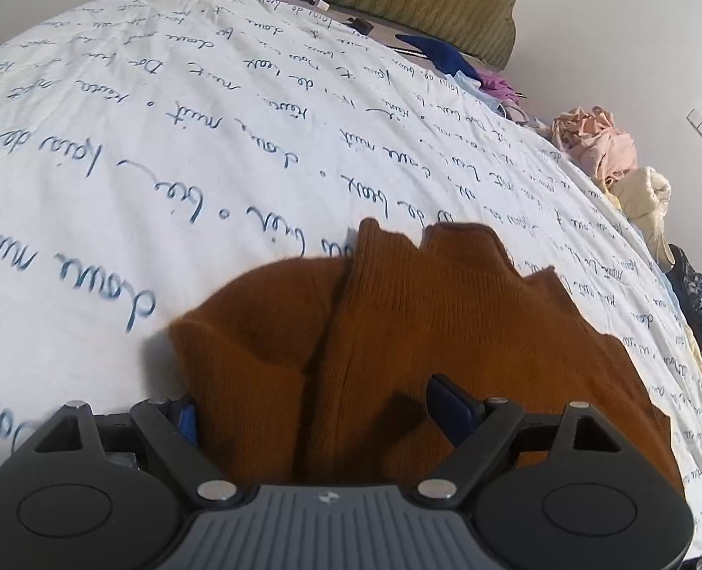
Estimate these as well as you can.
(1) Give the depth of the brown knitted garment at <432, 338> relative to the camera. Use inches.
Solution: 7.5 inches
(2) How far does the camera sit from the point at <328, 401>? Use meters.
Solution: 0.140 meters
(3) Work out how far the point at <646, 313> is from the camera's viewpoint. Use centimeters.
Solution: 44.4 centimeters
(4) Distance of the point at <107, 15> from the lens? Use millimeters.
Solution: 287 millimeters
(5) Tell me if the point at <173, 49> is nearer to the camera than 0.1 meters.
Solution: no
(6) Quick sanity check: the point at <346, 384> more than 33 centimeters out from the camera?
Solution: no
